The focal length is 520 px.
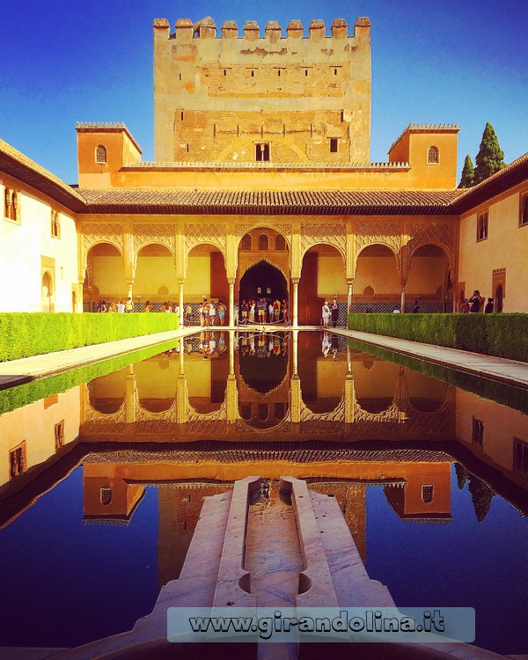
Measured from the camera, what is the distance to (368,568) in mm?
1968

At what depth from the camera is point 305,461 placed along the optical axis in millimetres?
3346

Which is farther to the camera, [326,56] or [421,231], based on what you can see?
[326,56]

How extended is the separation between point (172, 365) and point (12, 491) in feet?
21.7

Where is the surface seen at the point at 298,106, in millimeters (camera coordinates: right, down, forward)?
(2031, -13032, 30312)

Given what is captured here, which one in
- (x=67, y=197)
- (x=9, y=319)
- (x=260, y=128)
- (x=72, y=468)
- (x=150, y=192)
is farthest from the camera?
(x=260, y=128)

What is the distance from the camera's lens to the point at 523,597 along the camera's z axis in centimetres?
177

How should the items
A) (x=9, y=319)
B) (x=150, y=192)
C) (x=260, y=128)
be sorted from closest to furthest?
(x=9, y=319)
(x=150, y=192)
(x=260, y=128)

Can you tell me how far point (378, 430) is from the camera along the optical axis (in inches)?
172

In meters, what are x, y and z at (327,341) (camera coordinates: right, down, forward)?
(1.96, 0.37, 15.98)

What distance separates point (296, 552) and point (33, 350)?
9452mm

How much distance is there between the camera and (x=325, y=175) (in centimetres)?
2447

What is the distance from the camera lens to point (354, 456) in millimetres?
3500

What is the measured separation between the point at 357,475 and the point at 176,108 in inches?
1227

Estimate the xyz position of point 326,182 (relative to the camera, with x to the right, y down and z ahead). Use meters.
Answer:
(2.97, -6.96, 24.50)

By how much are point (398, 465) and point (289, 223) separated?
19.5m

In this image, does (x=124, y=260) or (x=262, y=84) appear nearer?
(x=124, y=260)

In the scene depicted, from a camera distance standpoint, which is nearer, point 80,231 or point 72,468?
point 72,468

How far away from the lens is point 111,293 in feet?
81.8

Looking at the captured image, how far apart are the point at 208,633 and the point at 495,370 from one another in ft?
24.3

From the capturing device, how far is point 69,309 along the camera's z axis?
20.8m

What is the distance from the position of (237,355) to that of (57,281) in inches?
430

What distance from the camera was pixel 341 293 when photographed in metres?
25.4
